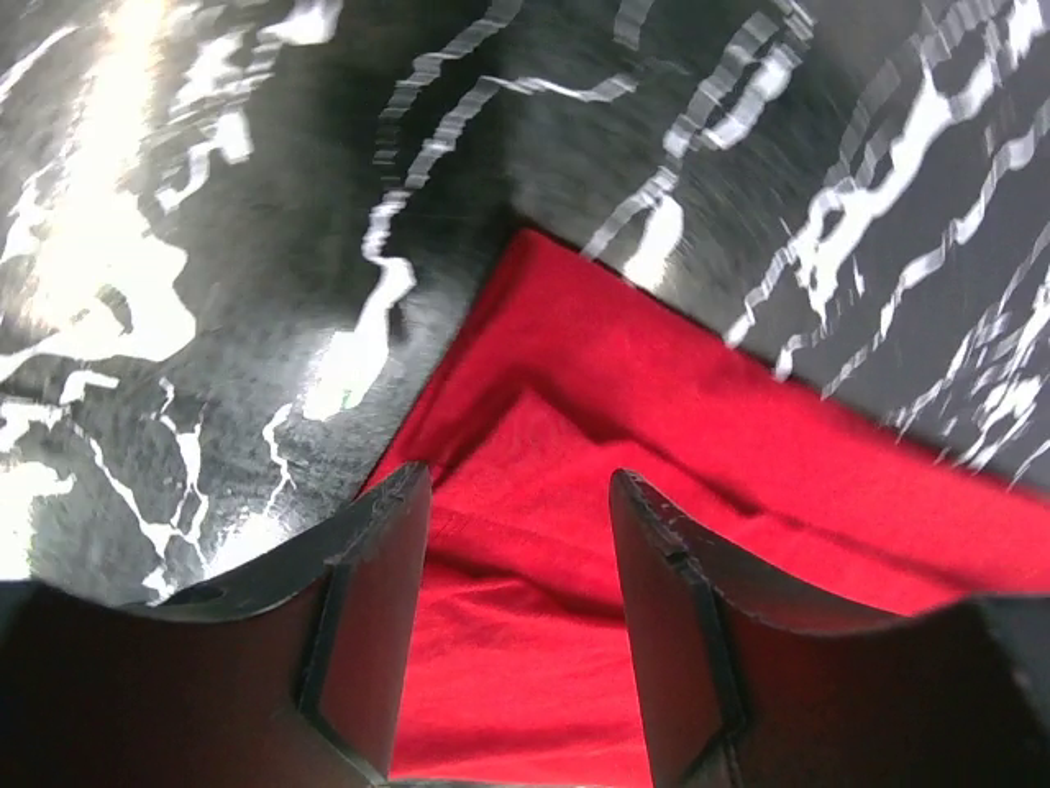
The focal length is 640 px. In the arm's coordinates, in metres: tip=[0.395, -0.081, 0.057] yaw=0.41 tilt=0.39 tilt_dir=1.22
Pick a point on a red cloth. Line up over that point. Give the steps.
Red cloth: at (570, 378)
Spot straight below the gripper: (480, 387)
Gap right in the picture ≈ 0.027 m
Gap up in the picture ≈ -0.002 m
Picture right, in the arm's axes = (cos(yaw), sin(yaw)) = (cos(0.41), sin(0.41)) = (0.917, 0.399)
Picture up, in the arm's axes = (-sin(yaw), cos(yaw)) = (-0.399, 0.917)
Move = gap right × picture right + gap up × picture up = 0.027 × (0.917, 0.399) + (-0.002) × (-0.399, 0.917) = (0.026, 0.009) m
New position = tip + move = (0.395, -0.081) + (0.026, 0.009) = (0.421, -0.072) m
Distance to move = √(0.026² + 0.009²) = 0.028 m
Lined up to begin with (within 0.02 m)? 0.028 ≥ 0.02, so no
